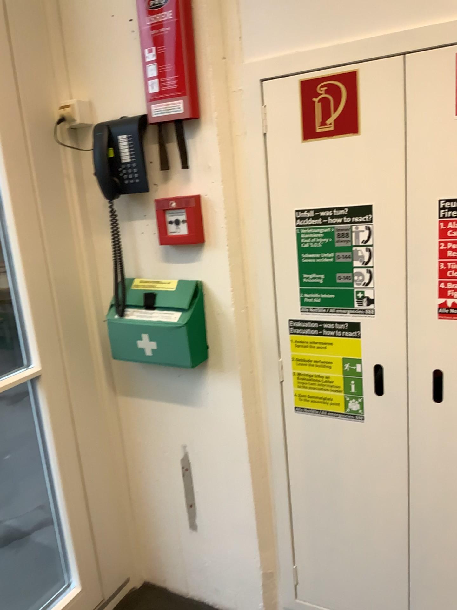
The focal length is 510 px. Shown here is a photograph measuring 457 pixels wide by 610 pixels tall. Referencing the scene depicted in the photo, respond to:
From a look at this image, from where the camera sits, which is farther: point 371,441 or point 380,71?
point 371,441

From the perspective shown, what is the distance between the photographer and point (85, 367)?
1.68 metres

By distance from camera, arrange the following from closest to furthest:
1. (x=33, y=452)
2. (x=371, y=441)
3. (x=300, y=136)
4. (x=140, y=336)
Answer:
(x=300, y=136) < (x=371, y=441) < (x=140, y=336) < (x=33, y=452)

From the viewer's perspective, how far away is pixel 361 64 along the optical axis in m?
1.18

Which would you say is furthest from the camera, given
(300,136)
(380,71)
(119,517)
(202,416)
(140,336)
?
(119,517)

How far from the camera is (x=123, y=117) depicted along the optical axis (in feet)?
4.82

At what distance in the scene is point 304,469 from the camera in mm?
1511

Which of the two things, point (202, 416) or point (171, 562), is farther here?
point (171, 562)

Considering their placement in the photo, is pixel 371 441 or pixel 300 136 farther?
pixel 371 441

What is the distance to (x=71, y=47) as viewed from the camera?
1534mm

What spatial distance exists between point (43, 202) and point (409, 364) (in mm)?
1121

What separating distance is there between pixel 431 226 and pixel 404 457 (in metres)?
0.61

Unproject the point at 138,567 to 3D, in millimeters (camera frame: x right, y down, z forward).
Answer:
(-334, 1003, 1900)

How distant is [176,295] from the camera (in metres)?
1.48

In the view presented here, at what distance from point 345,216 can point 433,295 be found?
0.29 meters

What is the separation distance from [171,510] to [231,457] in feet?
1.20

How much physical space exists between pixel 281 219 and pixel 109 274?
60 cm

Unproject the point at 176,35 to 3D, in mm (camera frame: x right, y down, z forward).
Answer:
(-134, -684, 1327)

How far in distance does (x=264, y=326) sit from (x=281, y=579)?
2.77 ft

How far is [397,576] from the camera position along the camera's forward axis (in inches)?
56.8

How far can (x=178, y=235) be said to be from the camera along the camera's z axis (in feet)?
4.74

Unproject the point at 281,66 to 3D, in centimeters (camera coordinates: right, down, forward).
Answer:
(13, -57, 125)

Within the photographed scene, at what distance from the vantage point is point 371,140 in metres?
1.21
